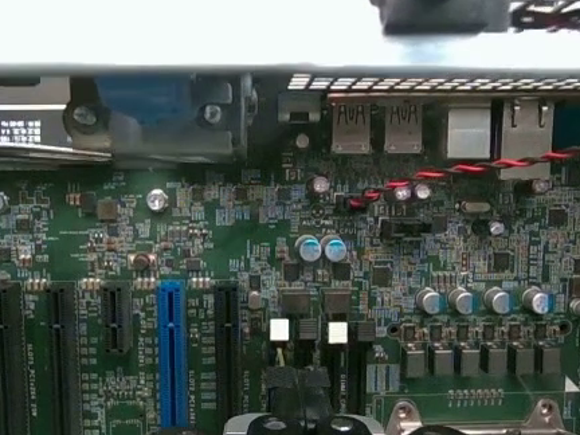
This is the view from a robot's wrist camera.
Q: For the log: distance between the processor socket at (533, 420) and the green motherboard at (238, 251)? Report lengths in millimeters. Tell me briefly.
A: It's about 134 mm.
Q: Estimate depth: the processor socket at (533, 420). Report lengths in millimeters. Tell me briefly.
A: Looks like 210 mm.
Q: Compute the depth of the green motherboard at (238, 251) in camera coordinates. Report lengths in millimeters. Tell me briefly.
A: That's 197 mm.
